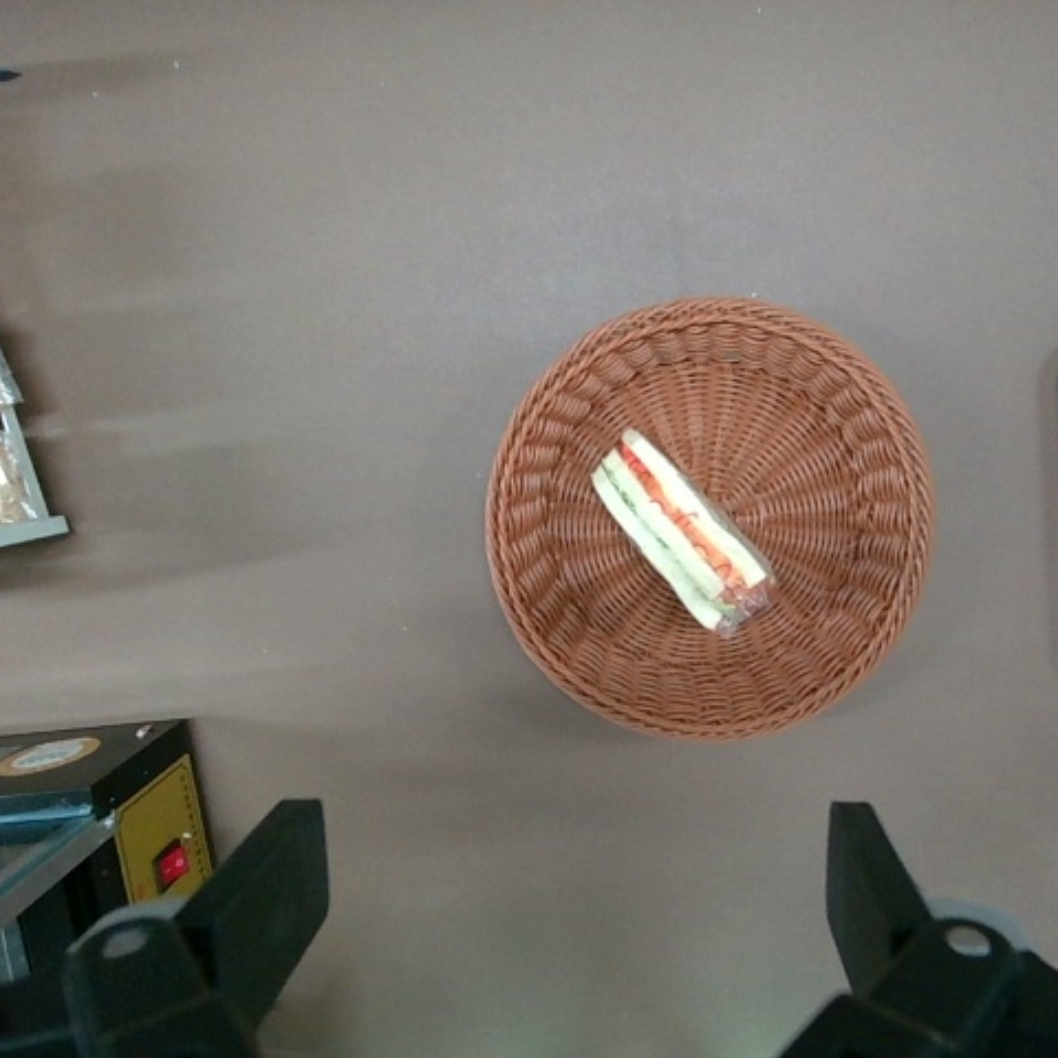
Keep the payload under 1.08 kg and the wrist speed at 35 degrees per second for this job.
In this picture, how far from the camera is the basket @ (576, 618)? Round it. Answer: About 60 centimeters.
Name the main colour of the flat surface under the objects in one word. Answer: Grey
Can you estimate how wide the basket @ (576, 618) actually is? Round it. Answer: About 29 centimeters.
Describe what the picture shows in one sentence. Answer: A wrapped sandwich lies in a round brown wicker basket, with a black and gold appliance at the lower left and dark gripper fingers at the bottom edge.
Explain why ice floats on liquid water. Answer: Ice floats because it is less dense than liquid water.
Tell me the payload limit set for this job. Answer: 1.08 kg
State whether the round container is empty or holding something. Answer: Holding something
